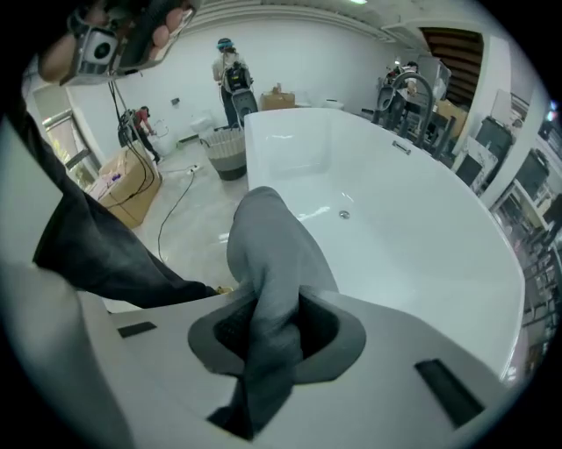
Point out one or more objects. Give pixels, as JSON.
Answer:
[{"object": "cloth", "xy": [273, 254]}]

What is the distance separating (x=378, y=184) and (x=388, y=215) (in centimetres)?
17.9

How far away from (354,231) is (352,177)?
369 millimetres

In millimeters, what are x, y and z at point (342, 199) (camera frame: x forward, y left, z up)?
(859, -427, 163)

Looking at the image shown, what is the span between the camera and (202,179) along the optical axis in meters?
1.31

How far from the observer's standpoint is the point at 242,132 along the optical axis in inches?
40.41

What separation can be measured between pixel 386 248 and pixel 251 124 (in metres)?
1.15

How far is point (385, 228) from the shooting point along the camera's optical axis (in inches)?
24.61

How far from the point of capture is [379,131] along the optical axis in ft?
1.70

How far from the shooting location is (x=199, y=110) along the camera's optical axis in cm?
213.2

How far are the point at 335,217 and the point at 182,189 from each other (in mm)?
1524

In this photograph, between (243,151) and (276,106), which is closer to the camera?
(243,151)

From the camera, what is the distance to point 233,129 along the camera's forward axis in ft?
3.55

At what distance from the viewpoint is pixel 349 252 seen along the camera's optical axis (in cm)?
65.0

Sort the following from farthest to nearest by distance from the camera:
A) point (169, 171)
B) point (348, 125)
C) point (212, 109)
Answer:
point (212, 109)
point (169, 171)
point (348, 125)

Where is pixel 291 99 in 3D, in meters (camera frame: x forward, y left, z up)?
(1.885, -0.185, 2.239)

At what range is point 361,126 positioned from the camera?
2.037ft

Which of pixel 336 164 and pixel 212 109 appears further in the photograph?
pixel 212 109
